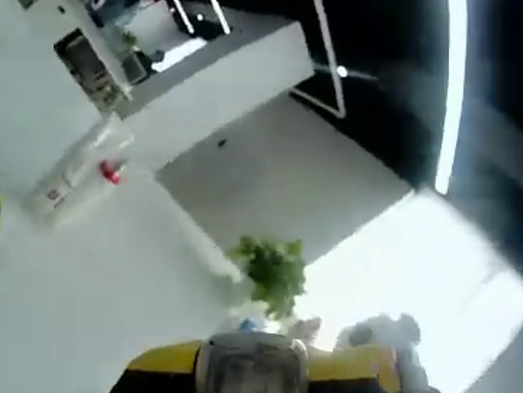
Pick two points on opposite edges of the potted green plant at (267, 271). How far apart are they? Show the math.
Real size ≈ 29.7 cm
Opposite edges: (267, 239), (267, 309)
Size in pixels = 309 − 239 = 70 px
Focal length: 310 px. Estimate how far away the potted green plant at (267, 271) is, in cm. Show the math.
Depth = focal length × real size ÷ size in pixels = 310 × 29.7 ÷ 70 = 131.5 cm
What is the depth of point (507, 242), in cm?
214.3
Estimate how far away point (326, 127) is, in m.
3.545
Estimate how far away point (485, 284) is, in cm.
204.3
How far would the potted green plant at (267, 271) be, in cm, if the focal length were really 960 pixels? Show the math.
Depth = focal length × real size ÷ size in pixels = 960 × 29.7 ÷ 70 = 407.3 cm
